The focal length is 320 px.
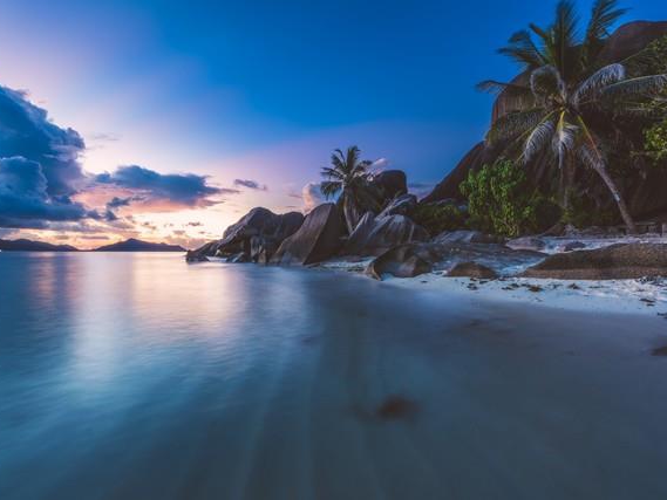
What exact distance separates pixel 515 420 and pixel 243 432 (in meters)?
1.57

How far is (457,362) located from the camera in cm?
282

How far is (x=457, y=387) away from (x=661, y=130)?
13746mm

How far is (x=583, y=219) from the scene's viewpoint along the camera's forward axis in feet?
63.1

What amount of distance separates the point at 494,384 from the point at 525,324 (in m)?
2.07

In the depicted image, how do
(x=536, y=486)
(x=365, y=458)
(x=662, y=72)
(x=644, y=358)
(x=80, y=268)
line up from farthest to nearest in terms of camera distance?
(x=80, y=268), (x=662, y=72), (x=644, y=358), (x=365, y=458), (x=536, y=486)

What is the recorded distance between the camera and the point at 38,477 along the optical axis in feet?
4.88

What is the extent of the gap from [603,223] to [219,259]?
3164 centimetres

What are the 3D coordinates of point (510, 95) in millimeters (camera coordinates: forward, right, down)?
(17519, 9882, -8620)

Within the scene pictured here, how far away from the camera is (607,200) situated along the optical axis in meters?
21.5

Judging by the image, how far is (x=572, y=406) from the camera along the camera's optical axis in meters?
1.94

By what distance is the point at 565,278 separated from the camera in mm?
6521

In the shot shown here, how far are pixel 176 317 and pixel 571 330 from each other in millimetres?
5661

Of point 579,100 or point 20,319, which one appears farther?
point 579,100

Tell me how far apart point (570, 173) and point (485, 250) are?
31.4ft

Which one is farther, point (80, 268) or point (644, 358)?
point (80, 268)

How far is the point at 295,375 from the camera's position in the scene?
270cm

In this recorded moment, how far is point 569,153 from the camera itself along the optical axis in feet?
49.2

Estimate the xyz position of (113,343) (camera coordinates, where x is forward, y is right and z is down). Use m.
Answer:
(3.91, -2.68, 1.14)

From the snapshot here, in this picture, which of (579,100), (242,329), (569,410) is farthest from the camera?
(579,100)

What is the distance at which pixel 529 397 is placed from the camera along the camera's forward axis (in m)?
2.09

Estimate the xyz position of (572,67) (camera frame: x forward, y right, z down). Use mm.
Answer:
(14944, 11423, -8721)
